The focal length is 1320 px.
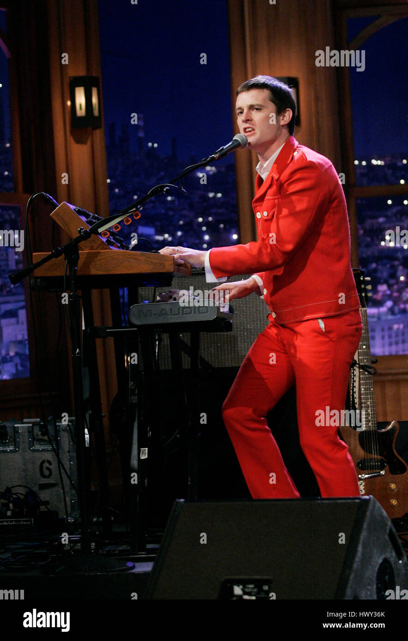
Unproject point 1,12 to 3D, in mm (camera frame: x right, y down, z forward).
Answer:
(-1371, -2087, 8914)

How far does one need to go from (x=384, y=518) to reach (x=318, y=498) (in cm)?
17

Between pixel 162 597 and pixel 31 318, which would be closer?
pixel 162 597

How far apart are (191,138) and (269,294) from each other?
14.4 feet

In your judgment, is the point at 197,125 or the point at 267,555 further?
the point at 197,125

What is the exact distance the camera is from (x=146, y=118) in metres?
9.32

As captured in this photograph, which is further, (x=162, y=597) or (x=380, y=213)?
(x=380, y=213)

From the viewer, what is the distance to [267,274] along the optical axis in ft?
17.3

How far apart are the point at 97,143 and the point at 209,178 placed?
0.98 metres

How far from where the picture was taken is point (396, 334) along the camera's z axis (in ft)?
29.5

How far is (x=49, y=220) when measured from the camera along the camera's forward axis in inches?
348

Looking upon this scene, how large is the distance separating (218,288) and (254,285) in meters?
0.37

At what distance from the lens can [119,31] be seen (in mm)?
9133

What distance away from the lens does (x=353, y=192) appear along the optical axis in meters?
9.00

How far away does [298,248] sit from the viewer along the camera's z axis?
4895mm

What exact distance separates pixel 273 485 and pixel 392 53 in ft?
16.1

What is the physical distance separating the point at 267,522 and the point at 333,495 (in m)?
1.62

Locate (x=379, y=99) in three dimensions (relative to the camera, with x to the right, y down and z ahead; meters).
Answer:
(1.22, -1.54, 9.17)

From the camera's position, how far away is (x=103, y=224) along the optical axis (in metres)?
4.72

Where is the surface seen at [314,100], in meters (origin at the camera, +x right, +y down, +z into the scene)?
(0.71, -1.43, 8.55)

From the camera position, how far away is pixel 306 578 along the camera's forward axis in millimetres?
2863
